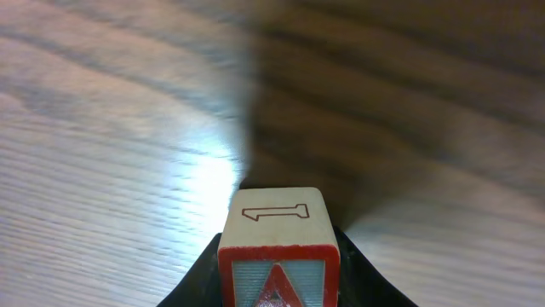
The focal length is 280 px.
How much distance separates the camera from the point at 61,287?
0.128m

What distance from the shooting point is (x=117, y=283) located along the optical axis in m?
0.122

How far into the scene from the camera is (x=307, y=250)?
0.068m

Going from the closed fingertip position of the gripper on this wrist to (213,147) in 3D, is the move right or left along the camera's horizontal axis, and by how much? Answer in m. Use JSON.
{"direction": "left", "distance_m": 0.018}

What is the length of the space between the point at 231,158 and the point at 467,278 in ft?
0.314

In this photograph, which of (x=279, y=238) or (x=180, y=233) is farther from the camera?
(x=180, y=233)

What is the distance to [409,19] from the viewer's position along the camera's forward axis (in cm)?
7.1

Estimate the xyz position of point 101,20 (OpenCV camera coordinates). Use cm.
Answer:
(-4.9, -3.8, 8.0)

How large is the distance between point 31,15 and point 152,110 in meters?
0.044

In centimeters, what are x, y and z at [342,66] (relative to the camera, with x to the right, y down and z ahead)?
(2.0, -2.4, 7.7)

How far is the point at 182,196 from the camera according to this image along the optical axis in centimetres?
10.0

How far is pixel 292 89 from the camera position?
8.1 cm

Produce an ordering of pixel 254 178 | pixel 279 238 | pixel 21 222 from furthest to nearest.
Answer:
pixel 21 222 > pixel 254 178 > pixel 279 238

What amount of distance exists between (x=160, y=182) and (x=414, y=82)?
0.289 ft

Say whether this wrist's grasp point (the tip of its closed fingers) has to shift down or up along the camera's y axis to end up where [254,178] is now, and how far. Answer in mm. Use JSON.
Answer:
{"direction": "up", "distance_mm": 26}

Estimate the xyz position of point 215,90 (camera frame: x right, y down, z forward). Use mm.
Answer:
(-17, -19, 84)

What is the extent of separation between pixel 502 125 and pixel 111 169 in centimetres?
12.7

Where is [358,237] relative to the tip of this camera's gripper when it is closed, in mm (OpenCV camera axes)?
(32, -5, 3)

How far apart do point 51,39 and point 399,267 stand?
13.9cm

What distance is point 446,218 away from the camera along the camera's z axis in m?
0.091

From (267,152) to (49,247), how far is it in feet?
0.352

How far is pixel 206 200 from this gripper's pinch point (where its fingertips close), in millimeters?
29

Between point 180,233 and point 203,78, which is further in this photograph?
point 180,233

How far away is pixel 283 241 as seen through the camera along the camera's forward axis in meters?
0.069

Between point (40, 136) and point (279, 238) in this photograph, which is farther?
point (40, 136)

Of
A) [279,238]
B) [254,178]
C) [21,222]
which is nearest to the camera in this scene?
[279,238]

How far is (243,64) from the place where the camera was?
80 mm
